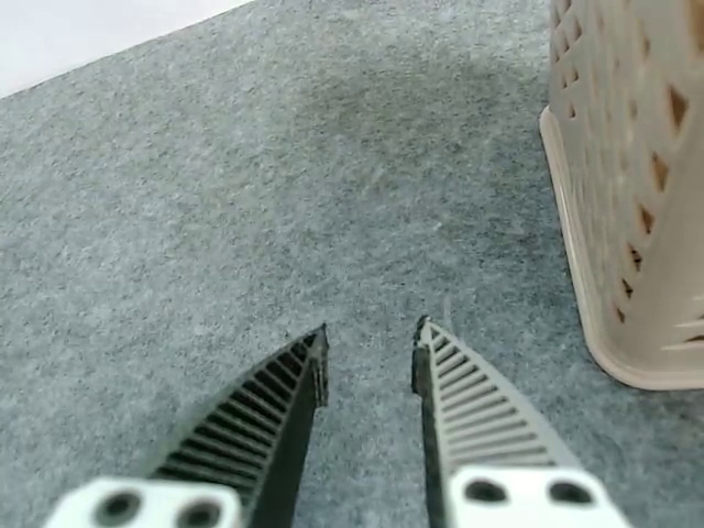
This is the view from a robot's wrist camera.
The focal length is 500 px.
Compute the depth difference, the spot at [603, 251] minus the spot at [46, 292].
About -11.7 centimetres.

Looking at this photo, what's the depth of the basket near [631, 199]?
Roughly 11.8 centimetres from the viewpoint.

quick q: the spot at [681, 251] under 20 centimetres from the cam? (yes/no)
yes

